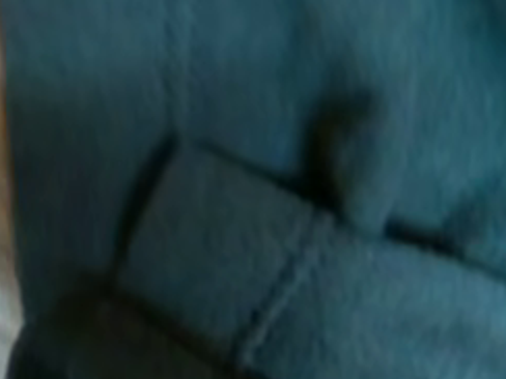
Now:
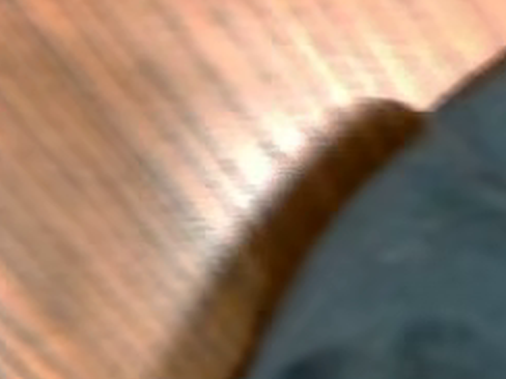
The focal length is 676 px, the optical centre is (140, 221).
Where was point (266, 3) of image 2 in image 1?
out of view
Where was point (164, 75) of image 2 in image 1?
out of view
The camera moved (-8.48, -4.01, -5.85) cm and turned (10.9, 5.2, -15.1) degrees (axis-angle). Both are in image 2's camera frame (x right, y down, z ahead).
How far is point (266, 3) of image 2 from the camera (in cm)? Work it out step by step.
In image 1: out of view, so can't triangulate
Depth: about 12.0 cm
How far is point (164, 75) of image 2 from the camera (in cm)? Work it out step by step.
In image 1: out of view, so can't triangulate
Depth: about 12.2 cm
